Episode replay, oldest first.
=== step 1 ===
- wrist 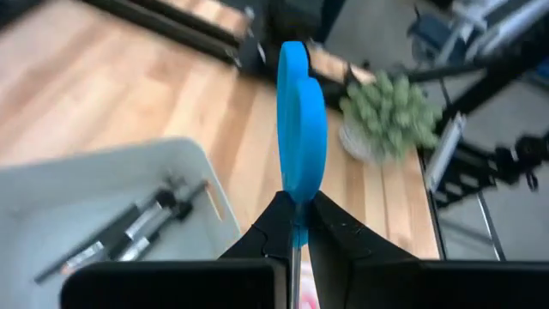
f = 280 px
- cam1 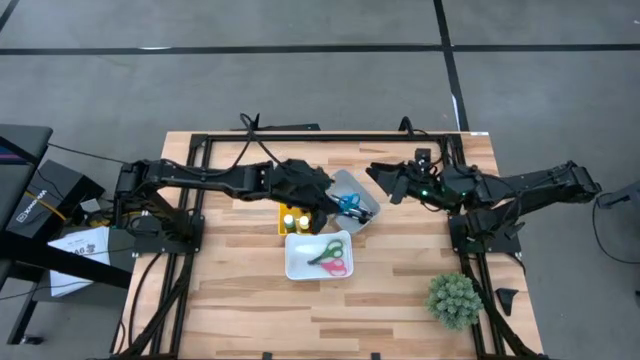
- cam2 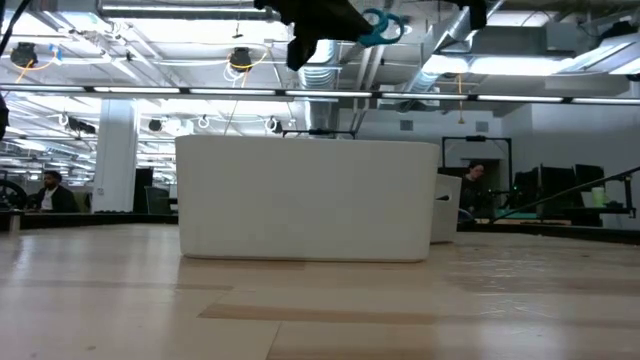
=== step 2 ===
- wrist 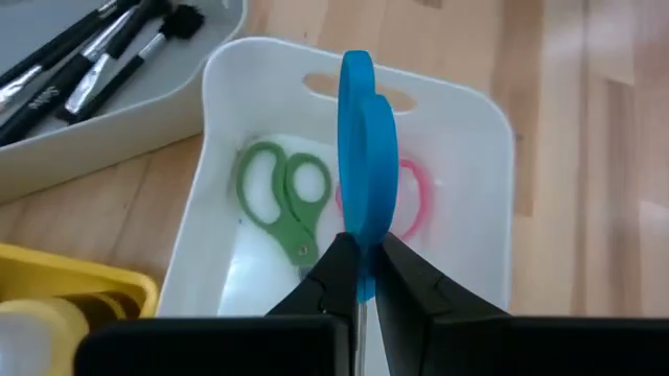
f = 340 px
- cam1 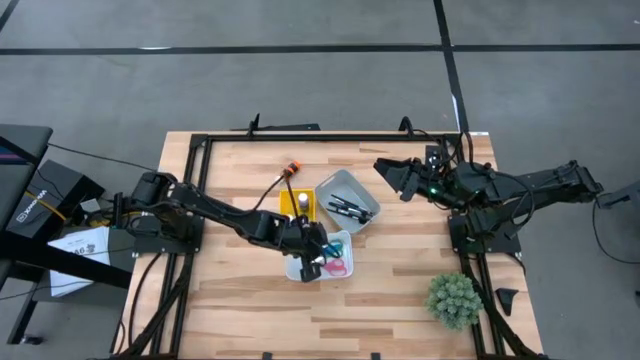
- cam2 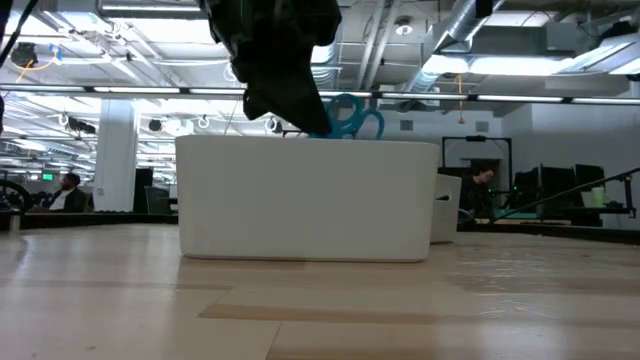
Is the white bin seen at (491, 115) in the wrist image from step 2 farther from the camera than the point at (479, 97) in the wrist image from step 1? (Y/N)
N
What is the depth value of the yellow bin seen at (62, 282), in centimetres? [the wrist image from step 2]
17.6
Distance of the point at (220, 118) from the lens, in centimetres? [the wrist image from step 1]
43.9
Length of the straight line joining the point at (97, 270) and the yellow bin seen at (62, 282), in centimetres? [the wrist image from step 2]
6.7
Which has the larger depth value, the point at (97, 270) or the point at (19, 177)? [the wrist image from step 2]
point at (19, 177)
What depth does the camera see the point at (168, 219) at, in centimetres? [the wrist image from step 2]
19.7
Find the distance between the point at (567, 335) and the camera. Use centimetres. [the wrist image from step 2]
3.5
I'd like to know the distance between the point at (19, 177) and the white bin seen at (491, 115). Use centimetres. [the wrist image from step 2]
22.9
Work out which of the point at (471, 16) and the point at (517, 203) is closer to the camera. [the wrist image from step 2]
point at (517, 203)
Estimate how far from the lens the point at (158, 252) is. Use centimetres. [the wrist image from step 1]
29.8
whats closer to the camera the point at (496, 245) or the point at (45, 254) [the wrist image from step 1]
point at (45, 254)
